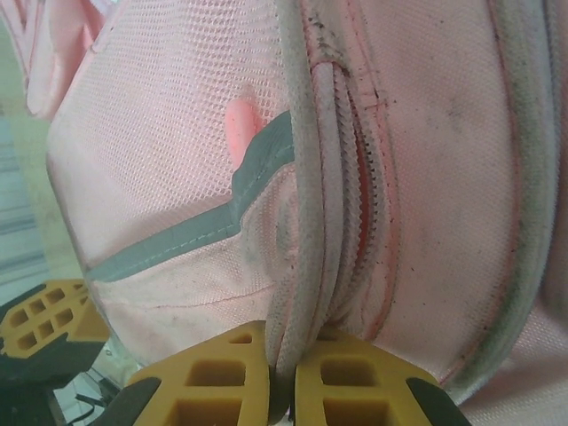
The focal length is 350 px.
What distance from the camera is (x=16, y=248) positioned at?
64.4cm

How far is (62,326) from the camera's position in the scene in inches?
8.72

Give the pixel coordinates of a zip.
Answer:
(369, 221)

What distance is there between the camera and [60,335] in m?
0.218

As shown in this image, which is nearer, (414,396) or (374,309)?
(414,396)

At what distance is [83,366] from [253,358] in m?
0.211

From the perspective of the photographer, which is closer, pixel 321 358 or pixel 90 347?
pixel 321 358

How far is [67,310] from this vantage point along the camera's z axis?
0.229 meters

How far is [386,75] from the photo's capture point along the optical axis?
0.252 feet

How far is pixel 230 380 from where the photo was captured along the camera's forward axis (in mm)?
71

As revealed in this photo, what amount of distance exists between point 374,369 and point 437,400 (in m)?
0.013

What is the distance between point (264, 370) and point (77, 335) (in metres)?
0.208

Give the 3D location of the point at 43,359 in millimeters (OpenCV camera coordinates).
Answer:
(-150, 92, 213)

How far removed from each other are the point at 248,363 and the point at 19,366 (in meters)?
0.217

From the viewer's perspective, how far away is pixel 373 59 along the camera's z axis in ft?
0.248

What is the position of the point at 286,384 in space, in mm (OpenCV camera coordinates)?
(0, 35, 71)

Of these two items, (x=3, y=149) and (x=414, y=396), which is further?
(x=3, y=149)

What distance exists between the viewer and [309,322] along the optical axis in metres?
0.071
